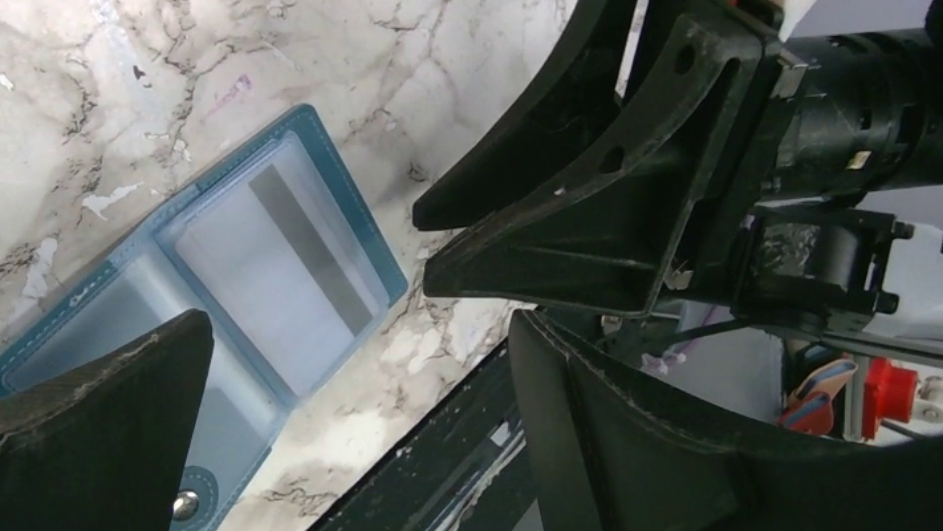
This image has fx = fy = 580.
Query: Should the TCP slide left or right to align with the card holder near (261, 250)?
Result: left
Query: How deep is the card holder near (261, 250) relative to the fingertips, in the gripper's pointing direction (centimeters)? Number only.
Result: 6.0
